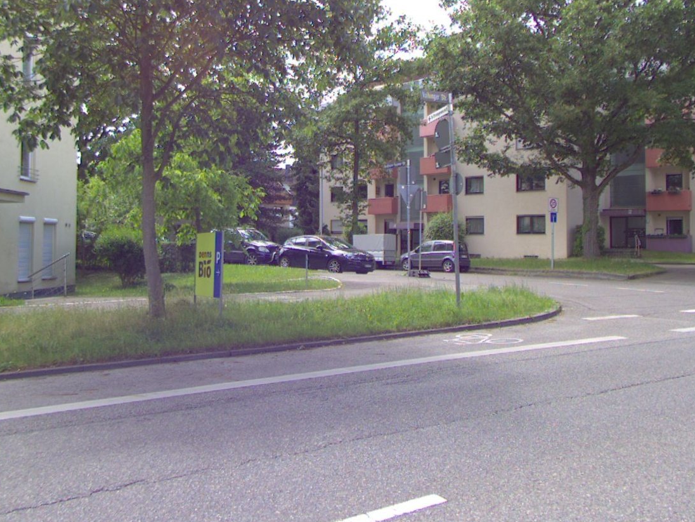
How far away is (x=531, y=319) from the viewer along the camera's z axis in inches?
480

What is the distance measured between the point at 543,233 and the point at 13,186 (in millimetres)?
32613

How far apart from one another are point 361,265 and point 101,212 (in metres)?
11.0

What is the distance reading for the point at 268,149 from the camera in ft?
158

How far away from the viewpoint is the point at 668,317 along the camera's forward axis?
501 inches

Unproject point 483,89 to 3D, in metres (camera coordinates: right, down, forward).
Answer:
(6.69, -8.28, 32.05)

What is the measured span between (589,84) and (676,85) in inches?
135

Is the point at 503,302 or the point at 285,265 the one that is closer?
the point at 503,302

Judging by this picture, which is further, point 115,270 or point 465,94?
point 465,94

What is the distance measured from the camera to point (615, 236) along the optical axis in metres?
45.2

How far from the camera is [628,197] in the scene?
1759 inches

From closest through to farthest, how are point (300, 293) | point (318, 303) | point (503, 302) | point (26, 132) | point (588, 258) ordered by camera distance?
point (26, 132) → point (318, 303) → point (503, 302) → point (300, 293) → point (588, 258)

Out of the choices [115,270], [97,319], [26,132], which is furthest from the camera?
[115,270]

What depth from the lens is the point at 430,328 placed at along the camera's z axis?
1060cm

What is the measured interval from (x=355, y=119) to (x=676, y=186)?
20.3 metres

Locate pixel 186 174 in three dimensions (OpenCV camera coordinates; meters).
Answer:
(-3.97, -2.03, 14.90)

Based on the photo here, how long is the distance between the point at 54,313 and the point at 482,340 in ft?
20.9

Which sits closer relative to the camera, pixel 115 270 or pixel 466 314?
pixel 466 314

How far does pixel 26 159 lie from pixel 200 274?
13422mm

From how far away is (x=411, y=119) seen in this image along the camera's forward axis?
39.4m

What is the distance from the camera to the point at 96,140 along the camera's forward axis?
1518 inches

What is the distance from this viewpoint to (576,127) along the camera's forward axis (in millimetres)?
33558

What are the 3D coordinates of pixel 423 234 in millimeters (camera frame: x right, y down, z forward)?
(5015, -1754, 43684)
